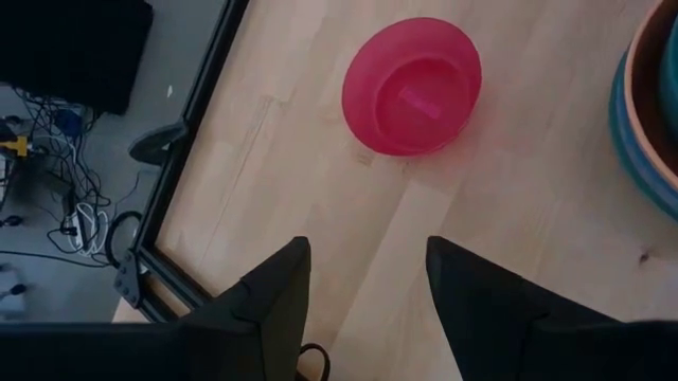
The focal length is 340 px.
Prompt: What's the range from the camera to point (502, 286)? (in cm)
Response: 7.2 centimetres

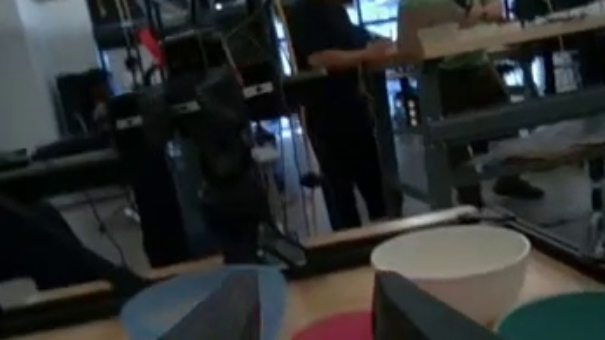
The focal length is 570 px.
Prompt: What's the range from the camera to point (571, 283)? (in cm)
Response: 61.7 centimetres

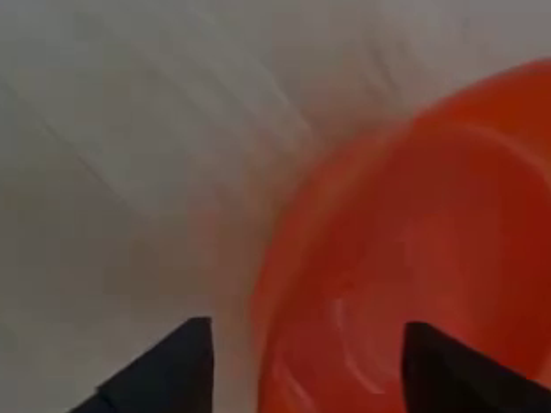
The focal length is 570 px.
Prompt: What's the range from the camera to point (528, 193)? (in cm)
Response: 15.3 centimetres

